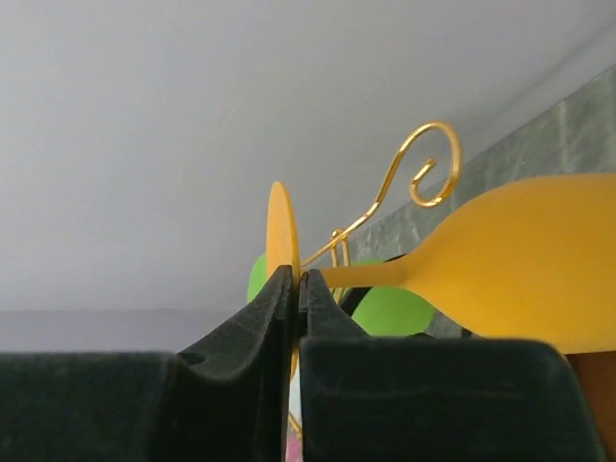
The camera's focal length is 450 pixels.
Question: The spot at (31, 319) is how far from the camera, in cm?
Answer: 84.4

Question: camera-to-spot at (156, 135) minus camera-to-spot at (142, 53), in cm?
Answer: 9.6

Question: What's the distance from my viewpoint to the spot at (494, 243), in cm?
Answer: 15.8

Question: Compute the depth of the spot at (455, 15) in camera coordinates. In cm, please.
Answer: 32.9

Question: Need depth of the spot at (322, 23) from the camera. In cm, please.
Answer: 32.1

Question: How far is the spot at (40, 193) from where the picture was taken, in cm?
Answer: 48.3

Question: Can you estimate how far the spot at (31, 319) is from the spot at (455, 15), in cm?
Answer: 88.1

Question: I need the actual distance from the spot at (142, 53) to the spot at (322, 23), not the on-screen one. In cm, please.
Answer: 13.3

